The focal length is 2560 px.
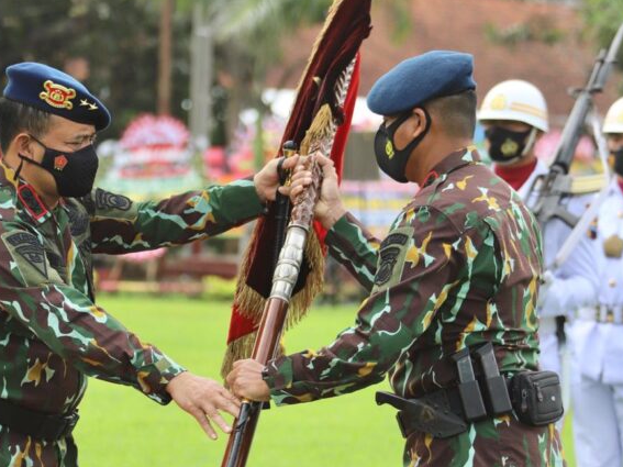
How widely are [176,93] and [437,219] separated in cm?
5579

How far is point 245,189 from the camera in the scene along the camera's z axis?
929cm

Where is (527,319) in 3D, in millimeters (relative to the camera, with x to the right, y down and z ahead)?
(646, 256, 7650)

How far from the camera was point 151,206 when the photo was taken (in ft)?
30.4

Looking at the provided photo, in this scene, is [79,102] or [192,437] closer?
[79,102]

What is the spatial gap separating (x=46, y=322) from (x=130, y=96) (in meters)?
54.1

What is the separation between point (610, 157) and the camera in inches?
551

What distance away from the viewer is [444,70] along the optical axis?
25.2 feet

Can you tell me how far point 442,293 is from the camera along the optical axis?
7320 millimetres

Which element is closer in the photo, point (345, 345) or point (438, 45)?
point (345, 345)

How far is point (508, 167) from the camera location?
44.7 feet

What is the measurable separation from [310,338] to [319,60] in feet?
67.1

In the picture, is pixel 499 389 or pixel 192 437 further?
pixel 192 437

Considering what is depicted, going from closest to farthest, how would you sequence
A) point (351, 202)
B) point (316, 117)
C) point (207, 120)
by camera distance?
point (316, 117) < point (351, 202) < point (207, 120)

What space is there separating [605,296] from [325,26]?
179 inches

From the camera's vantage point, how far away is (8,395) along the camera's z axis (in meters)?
7.88

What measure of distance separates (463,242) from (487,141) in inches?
247

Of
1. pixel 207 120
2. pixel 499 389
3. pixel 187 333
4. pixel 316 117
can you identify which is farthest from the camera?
pixel 207 120

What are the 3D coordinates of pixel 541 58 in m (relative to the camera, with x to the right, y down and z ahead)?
(6.64, -5.06, 74.26)

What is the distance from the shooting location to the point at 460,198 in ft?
24.6

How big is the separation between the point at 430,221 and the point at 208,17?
1672 inches

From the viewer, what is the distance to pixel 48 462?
8093mm

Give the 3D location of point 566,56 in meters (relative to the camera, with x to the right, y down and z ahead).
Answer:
(7.06, -4.90, 71.14)
